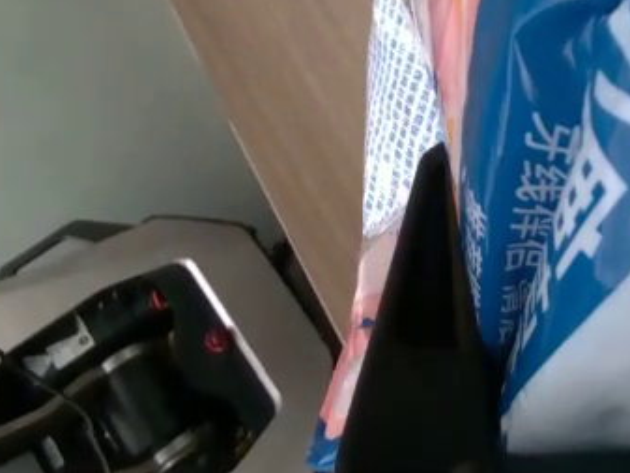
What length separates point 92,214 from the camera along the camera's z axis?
1.23 meters

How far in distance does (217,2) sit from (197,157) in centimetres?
79.4

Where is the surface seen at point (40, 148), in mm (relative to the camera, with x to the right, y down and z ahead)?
(-526, -176, 1289)

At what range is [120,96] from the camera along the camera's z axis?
4.232 ft

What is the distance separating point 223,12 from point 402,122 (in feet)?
1.13

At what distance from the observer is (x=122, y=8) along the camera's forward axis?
4.456ft

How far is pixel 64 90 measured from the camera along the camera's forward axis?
4.310ft

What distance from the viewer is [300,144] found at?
1.305 feet

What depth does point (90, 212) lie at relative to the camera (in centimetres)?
123.2

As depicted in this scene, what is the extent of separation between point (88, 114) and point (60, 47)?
0.18m

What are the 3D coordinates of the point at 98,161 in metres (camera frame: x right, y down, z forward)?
(-0.408, -0.148, 1.257)

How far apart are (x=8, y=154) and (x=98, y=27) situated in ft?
1.03

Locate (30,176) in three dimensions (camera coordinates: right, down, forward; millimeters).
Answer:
(-536, -120, 1278)

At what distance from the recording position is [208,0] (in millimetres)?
437

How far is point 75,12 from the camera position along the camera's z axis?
1.36m

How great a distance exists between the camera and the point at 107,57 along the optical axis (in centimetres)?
132.2

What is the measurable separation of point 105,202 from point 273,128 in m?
0.90
